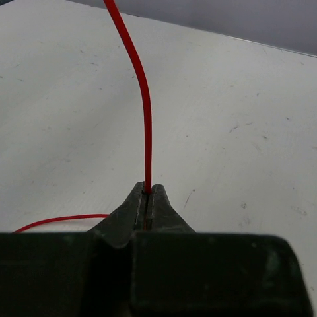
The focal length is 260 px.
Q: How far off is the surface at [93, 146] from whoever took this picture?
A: 283 millimeters
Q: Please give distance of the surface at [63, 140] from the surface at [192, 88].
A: 184 millimeters
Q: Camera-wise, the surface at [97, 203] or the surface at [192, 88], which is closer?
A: The surface at [97, 203]
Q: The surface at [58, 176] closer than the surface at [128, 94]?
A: Yes
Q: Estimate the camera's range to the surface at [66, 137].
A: 291 millimeters
